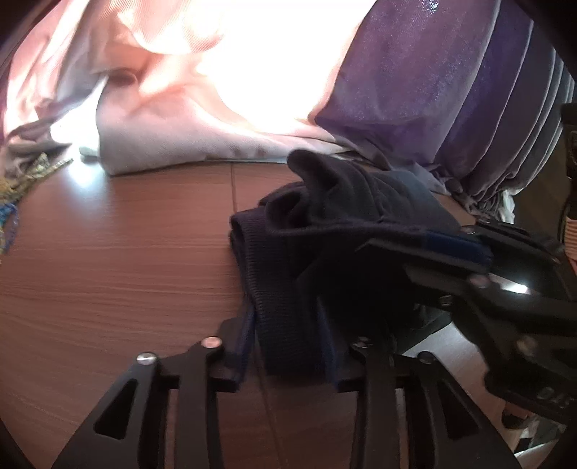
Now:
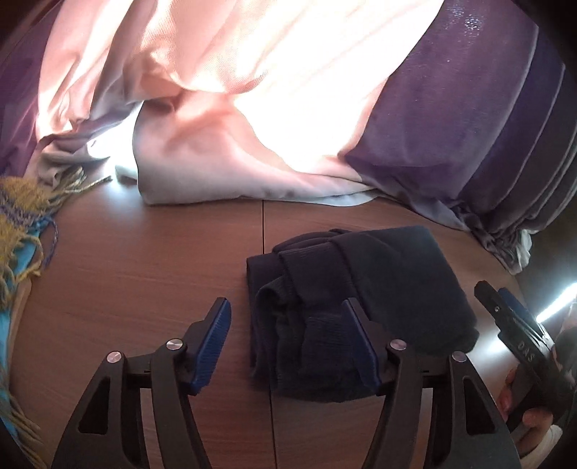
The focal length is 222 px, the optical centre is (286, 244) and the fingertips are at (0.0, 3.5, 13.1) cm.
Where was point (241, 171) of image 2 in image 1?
[207, 131]
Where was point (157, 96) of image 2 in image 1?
[120, 65]
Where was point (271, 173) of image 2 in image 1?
[239, 133]
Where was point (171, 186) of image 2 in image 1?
[134, 152]
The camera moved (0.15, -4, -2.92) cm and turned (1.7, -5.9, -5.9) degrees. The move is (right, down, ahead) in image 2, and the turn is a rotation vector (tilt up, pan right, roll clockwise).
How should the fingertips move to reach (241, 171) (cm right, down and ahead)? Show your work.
In image 1: (207, 131)
Lens distortion: too large to triangulate
Depth ≈ 25.8 cm
Right of the camera ≈ -5.5 cm
Down from the camera ≈ -8.9 cm
From the fingertips = (right, down, depth) − fingertips = (-5.5, -8.9, 25.8) − (0.0, 3.5, 13.1) = (-5.5, -12.4, 12.7) cm
Between the fingers? no
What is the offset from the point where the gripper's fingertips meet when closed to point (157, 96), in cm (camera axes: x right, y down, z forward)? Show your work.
In image 1: (120, 65)
Lens distortion: too large to triangulate
Depth ≈ 18.1 cm
Right of the camera ≈ -14.9 cm
Down from the camera ≈ -17.1 cm
From the fingertips = (right, down, depth) − fingertips = (-14.9, -17.1, 18.1) − (0.0, 3.5, 13.1) = (-14.9, -20.6, 5.0) cm
Between the fingers? no
